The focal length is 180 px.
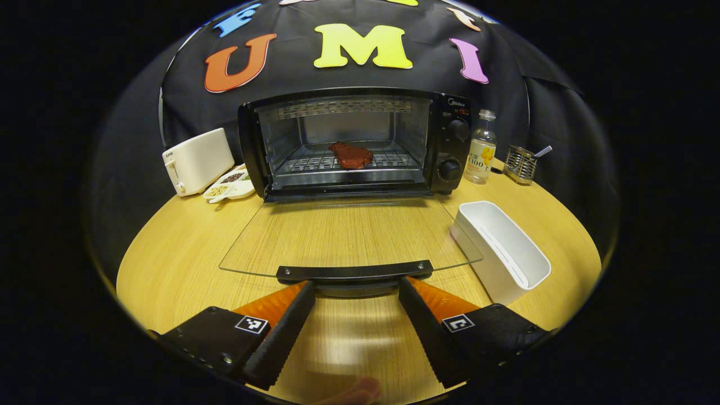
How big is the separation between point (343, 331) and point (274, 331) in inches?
3.16

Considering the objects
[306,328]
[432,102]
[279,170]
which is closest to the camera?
[306,328]

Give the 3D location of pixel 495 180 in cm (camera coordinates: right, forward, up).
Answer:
(34.6, 35.2, 7.4)

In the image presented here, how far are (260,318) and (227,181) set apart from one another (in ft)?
1.411

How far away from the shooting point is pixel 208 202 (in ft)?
1.034

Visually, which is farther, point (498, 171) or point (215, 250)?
point (498, 171)

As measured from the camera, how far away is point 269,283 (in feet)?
0.532

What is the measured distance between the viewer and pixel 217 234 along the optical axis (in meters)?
0.226

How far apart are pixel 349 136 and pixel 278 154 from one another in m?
0.221

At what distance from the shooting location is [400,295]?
12.9cm

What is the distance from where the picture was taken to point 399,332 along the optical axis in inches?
4.53

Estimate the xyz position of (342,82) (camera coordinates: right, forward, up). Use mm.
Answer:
(-48, 445, 453)

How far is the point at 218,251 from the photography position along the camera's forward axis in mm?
195

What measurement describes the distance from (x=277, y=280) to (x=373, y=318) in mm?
110

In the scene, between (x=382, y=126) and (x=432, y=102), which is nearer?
(x=432, y=102)

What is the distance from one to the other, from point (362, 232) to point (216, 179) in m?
0.451

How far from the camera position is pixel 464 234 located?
180 millimetres

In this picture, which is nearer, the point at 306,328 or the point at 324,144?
the point at 306,328

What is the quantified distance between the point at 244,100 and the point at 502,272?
76.8 cm

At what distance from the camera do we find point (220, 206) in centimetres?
29.9

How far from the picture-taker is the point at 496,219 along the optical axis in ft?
0.611

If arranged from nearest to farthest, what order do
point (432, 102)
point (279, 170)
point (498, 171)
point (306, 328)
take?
point (306, 328)
point (432, 102)
point (279, 170)
point (498, 171)

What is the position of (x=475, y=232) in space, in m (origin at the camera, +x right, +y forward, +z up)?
(0.122, 0.156, -0.030)
